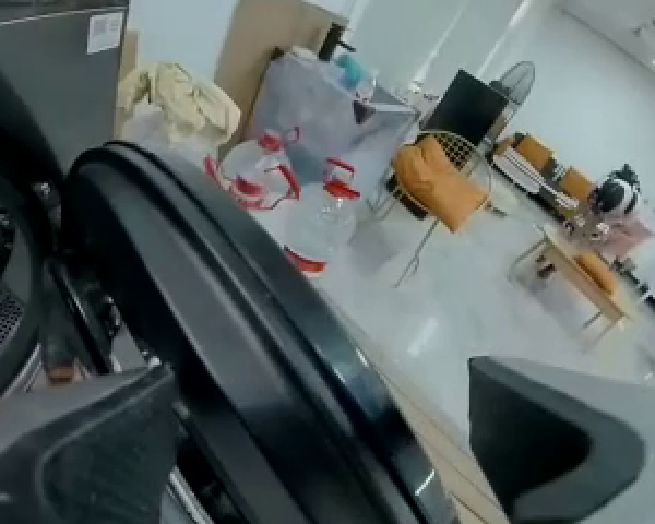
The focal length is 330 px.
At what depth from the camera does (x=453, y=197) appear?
153.6 cm

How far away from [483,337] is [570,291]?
1878 mm

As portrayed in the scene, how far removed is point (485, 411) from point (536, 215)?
5125 mm

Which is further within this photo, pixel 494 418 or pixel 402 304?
pixel 402 304

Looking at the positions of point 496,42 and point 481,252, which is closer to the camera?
point 481,252

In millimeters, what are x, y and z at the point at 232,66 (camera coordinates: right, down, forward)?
(-371, -747, 1102)

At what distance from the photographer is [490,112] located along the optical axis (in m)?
1.86

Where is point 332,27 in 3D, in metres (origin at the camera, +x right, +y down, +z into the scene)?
(0.027, -1.002, 1.192)

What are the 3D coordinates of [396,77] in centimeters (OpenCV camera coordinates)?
(61.9, -160.6, 257.4)

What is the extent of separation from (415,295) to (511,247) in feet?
5.73

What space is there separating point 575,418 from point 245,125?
1519 mm

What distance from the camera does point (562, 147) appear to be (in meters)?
4.43

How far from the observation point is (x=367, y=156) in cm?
130.4

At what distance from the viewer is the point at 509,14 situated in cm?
319.6

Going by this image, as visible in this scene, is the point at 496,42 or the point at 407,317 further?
the point at 496,42

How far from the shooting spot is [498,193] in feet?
11.29

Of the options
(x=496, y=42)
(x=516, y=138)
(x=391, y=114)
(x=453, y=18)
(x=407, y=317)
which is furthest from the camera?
(x=516, y=138)

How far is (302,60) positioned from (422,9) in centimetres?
162.3

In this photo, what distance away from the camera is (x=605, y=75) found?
3.57 m

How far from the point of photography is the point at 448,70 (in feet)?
10.83

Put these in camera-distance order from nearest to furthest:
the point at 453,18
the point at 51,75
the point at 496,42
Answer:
the point at 51,75 → the point at 453,18 → the point at 496,42

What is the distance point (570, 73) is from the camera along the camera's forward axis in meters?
3.86

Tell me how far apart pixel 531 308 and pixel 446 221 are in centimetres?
140.6
